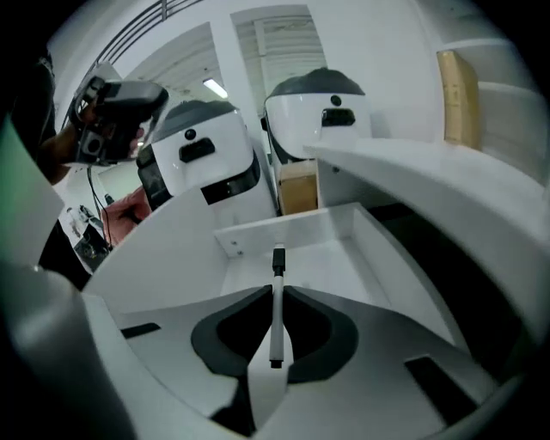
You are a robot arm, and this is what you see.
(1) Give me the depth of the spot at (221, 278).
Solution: Somewhere near 9.6 inches.
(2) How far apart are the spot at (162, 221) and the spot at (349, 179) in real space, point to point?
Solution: Roughly 12.3 inches in a straight line.
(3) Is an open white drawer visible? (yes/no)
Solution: yes
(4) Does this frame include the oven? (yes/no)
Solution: no
